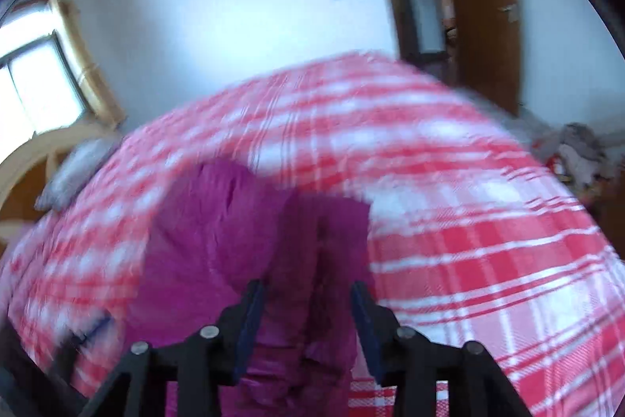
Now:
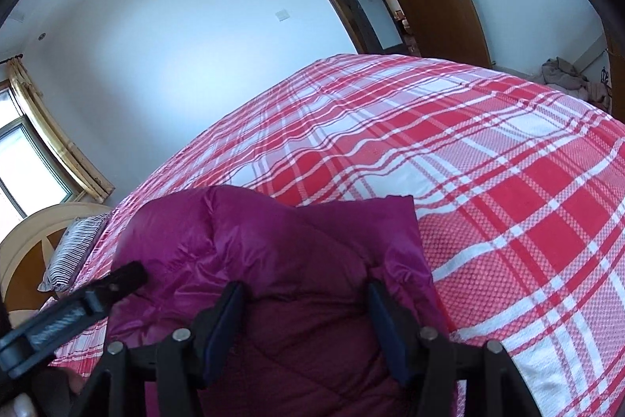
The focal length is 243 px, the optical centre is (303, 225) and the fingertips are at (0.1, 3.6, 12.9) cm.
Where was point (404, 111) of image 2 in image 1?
[412, 143]
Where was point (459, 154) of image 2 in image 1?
[435, 194]
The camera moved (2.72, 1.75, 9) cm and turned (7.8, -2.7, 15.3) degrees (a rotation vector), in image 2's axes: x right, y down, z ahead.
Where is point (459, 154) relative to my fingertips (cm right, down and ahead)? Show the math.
Same point in image 1: (435, 194)
Lens distortion: too large to triangulate
Estimated depth ≈ 16.7 cm
Right of the camera ≈ 13.2 cm
Down from the camera ≈ -6.0 cm
From the fingertips = (right, down, depth) − fingertips = (13.2, -6.0, 16.7) − (0.1, 3.6, 12.9) = (13.1, -9.6, 3.8) cm
Between the fingers? no
